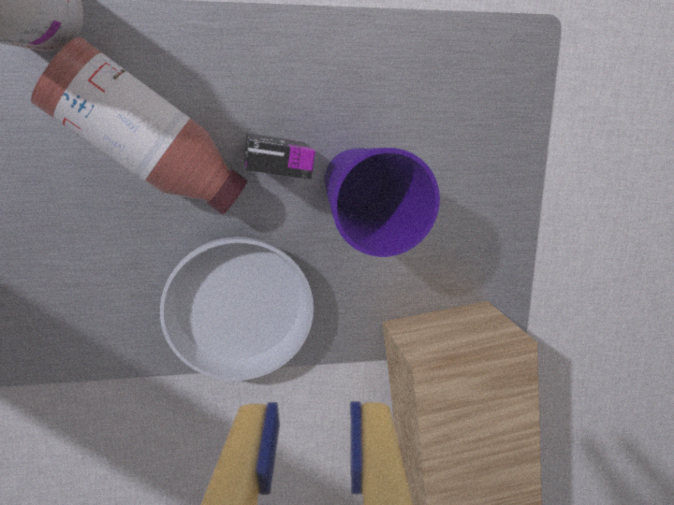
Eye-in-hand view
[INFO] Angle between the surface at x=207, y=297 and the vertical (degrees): 90
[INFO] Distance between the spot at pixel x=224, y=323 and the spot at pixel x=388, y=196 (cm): 15.8
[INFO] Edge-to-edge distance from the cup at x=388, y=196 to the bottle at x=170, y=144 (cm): 5.5
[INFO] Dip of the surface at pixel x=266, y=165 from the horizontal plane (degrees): 0
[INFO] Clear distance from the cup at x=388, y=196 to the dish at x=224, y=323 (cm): 4.7
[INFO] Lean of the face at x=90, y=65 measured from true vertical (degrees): 48
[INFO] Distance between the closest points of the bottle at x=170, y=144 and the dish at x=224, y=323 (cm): 1.8
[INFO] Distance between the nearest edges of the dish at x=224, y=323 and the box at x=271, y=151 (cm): 5.4
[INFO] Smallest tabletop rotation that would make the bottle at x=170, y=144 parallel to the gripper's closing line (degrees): 40
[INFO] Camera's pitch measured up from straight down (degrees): 19
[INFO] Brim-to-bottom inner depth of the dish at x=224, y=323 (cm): 2.1
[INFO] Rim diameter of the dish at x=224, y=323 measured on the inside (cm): 10.6
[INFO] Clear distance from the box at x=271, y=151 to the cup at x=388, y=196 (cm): 1.3
